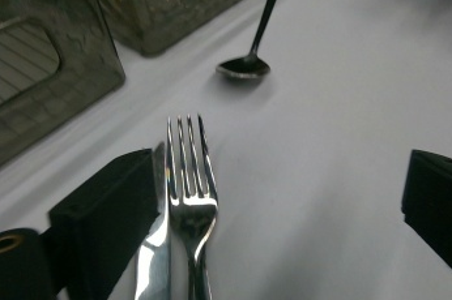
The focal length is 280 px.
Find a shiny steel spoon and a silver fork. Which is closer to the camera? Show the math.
Shiny steel spoon: at (247, 67), depth ≈ 19.3 cm
Silver fork: at (193, 205), depth ≈ 13.8 cm
Compare the depths: 13.8 < 19.3
Closer to the camera: silver fork
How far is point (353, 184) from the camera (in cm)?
15.5
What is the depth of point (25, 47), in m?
0.169
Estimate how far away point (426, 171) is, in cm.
7.9
